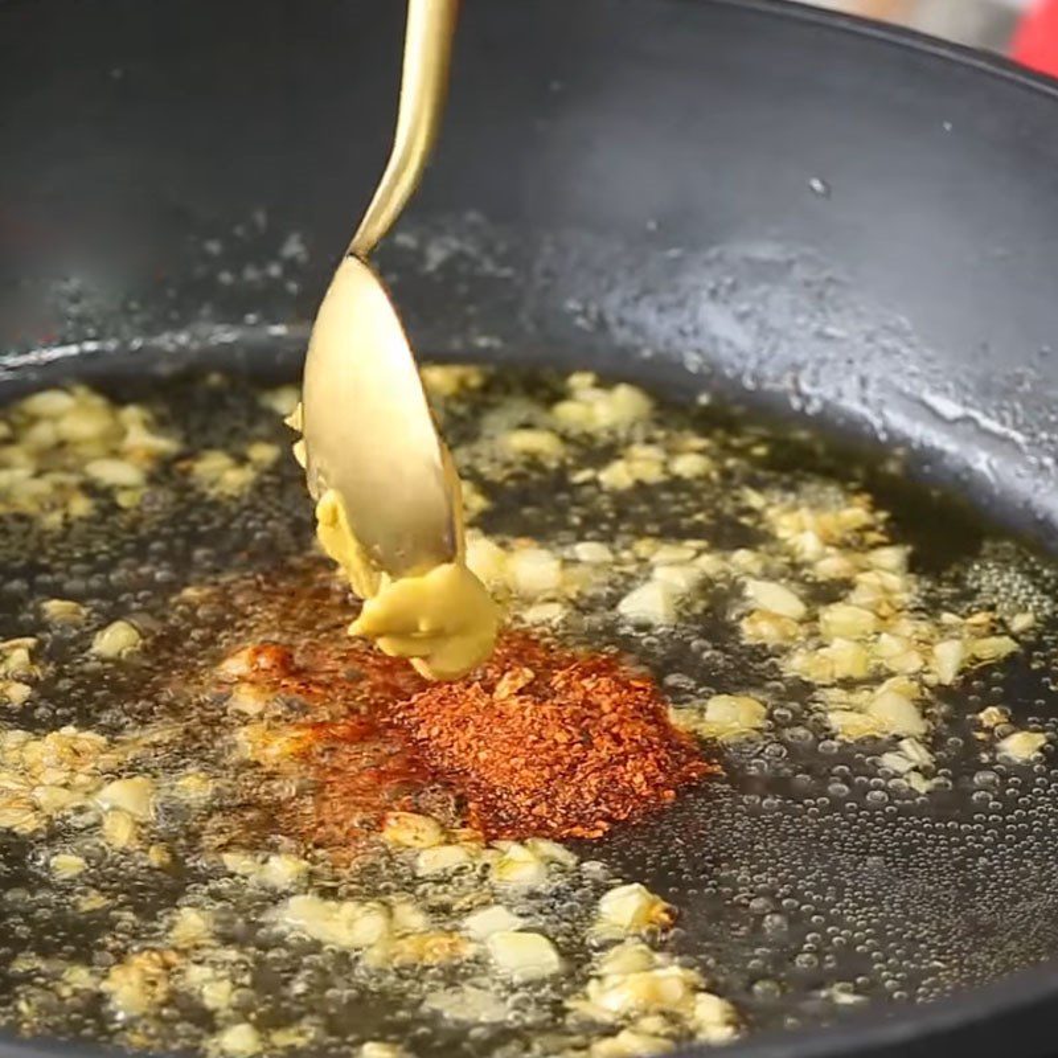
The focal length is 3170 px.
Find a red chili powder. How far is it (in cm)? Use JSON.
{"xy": [478, 739], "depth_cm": 46.8}
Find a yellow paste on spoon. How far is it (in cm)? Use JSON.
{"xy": [414, 603], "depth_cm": 42.6}
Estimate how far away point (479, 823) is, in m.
0.453
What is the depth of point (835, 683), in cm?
48.5
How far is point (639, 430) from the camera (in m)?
0.558
